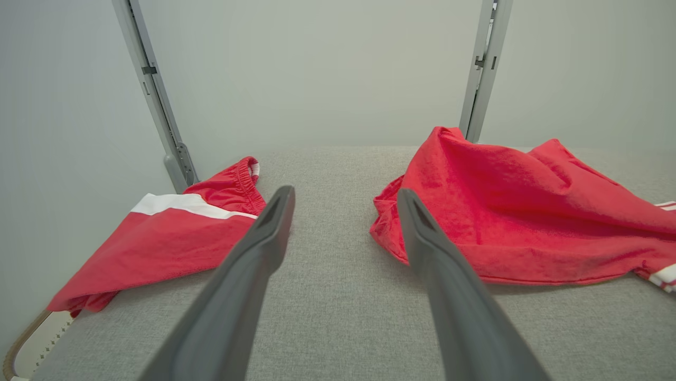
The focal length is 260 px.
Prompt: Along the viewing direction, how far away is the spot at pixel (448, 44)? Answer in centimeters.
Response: about 71.7 centimeters

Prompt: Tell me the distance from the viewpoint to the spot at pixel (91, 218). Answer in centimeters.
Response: about 54.4 centimeters

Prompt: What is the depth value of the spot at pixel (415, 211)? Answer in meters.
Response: about 0.093 meters

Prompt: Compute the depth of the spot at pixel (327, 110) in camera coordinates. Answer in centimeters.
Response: about 82.9 centimeters

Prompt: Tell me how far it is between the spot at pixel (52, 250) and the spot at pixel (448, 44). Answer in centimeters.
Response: about 103.1 centimeters

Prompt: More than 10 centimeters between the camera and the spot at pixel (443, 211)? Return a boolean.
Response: true

